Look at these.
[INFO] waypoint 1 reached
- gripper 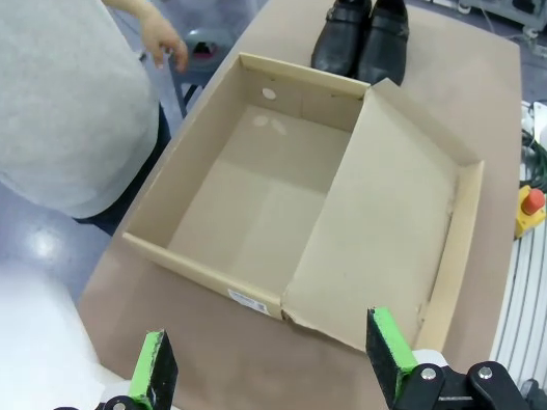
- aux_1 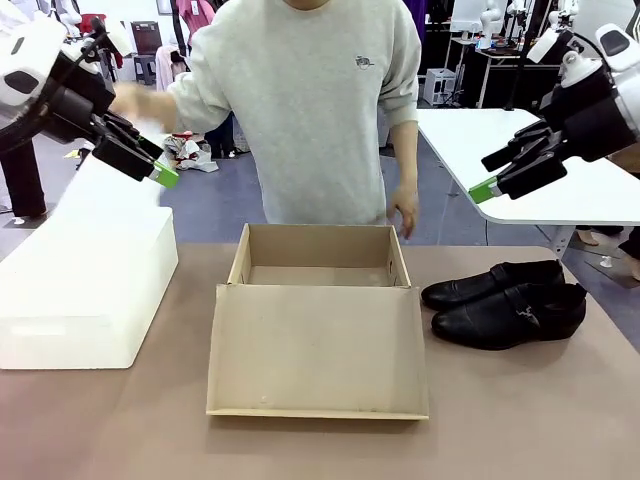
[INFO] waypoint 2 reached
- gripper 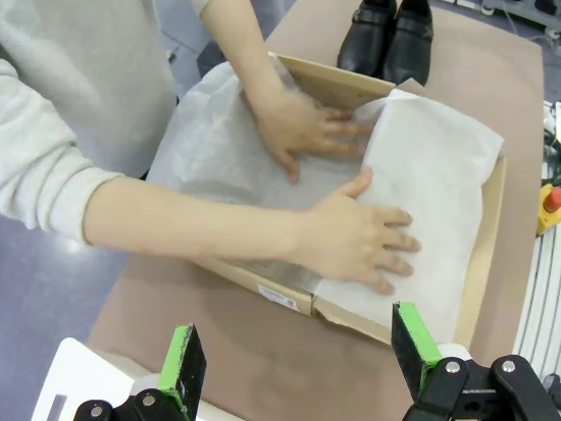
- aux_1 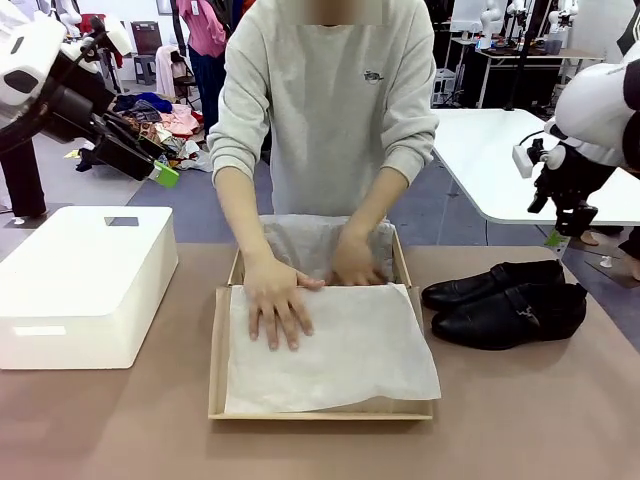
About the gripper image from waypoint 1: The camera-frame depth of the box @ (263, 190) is 57.7 cm.
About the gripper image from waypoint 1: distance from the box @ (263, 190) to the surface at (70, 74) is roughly 34.2 cm
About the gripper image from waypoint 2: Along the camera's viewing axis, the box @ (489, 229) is 43.4 cm out.
